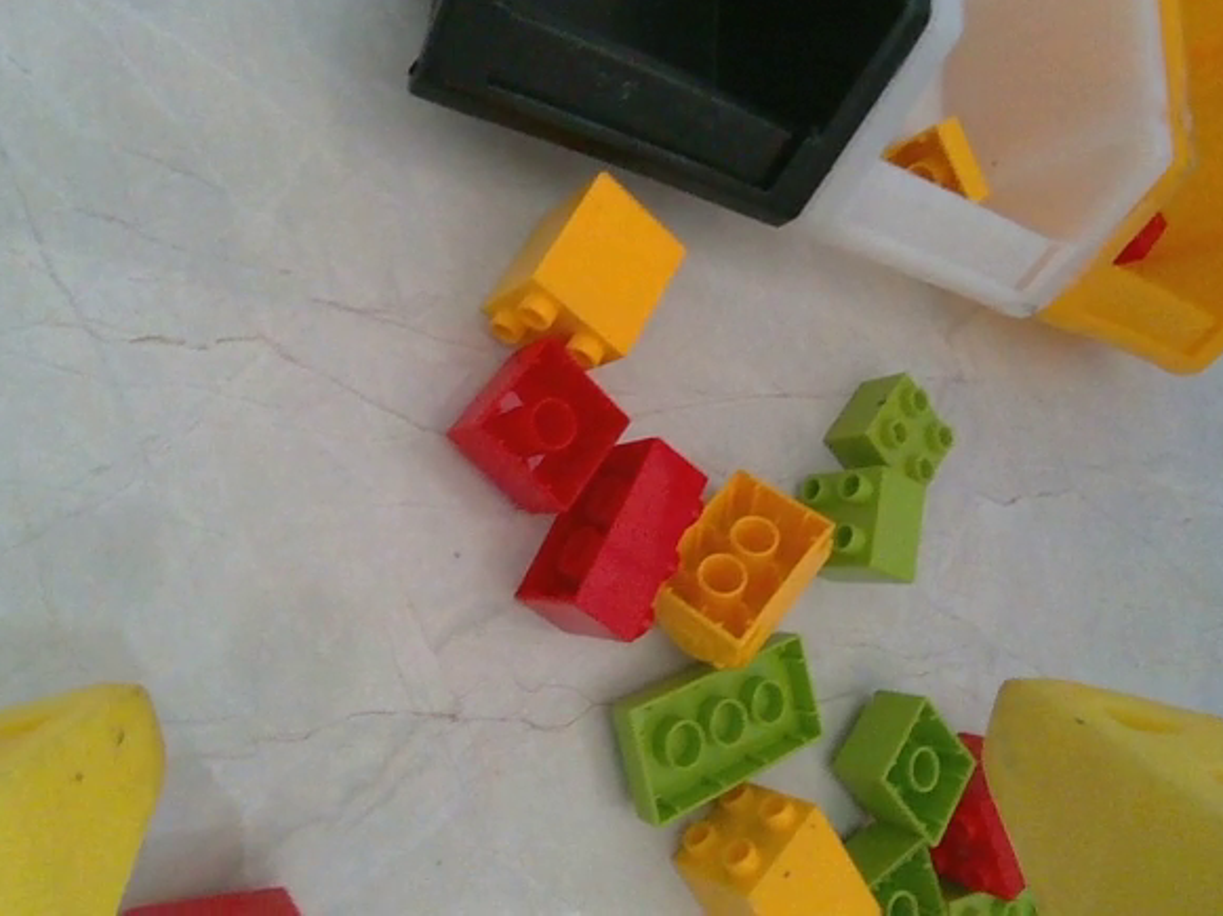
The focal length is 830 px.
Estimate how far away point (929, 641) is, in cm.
29.3
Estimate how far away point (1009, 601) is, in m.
0.32
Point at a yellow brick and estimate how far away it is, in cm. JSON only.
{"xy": [767, 853], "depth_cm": 21.0}
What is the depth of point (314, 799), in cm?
18.5
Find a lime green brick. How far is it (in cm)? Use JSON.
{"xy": [887, 426], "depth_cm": 26.7}
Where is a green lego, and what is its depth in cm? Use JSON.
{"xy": [695, 735], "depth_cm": 22.4}
